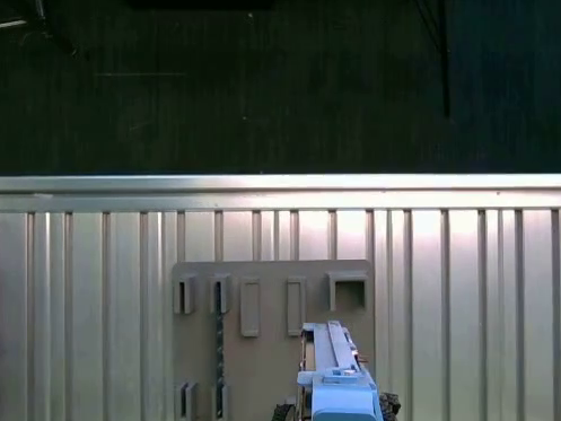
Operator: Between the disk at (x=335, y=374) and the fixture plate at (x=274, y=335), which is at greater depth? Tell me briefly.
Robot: I think the fixture plate.
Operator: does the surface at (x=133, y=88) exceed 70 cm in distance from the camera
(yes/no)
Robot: yes
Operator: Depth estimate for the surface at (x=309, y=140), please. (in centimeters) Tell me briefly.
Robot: The camera is 129.7 cm from the surface at (x=309, y=140).
